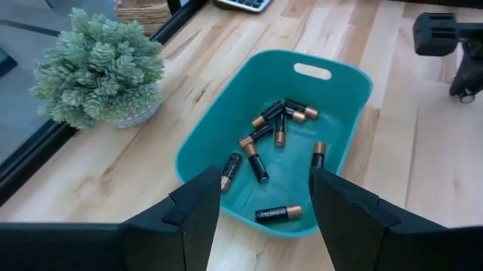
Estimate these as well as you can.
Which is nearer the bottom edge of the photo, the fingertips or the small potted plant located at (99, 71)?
The fingertips
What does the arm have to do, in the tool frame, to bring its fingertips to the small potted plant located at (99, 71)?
Left by 17.4 centimeters, then up by 3.2 centimeters, then forward by 18.7 centimeters
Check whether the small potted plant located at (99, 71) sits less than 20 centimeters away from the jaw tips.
No
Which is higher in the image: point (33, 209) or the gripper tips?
The gripper tips
